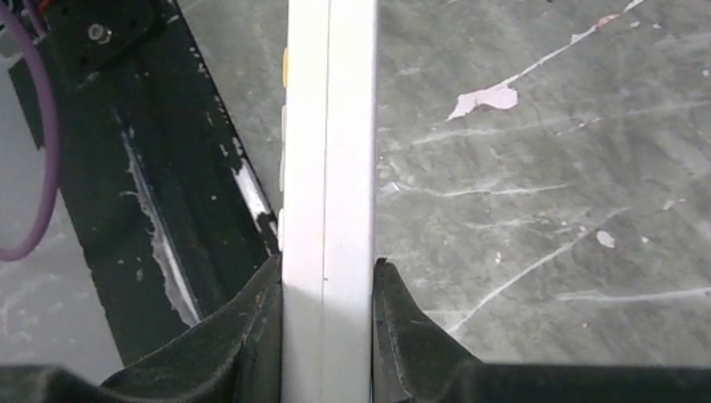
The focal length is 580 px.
What distance separates the spot at (79, 128) from the camera? Reply in plain English.
=> Relative to the camera, the spot at (79, 128) sits at a depth of 0.352 meters.
Depth of the spot at (593, 225) from the viewer? Reply in plain English.
=> From where the picture was taken, the spot at (593, 225) is about 0.251 meters away.
From where this photo was taken, how far away is the spot at (546, 217)? Reply in plain English.
=> The depth of the spot at (546, 217) is 0.258 meters.
Find the depth of the spot at (162, 248). Reply in plain English.
=> The estimated depth of the spot at (162, 248) from the camera is 0.320 meters.
What's the range from the camera to the spot at (161, 365)? Reply in plain English.
=> Relative to the camera, the spot at (161, 365) sits at a depth of 0.080 meters.
Is distance camera to the spot at (274, 236) smaller than 0.58 meters? Return a boolean.
=> true
Tell me how far into the scene the spot at (277, 165) sits, measured from the camera. Reply in plain English.
=> The range from the camera to the spot at (277, 165) is 0.308 meters.
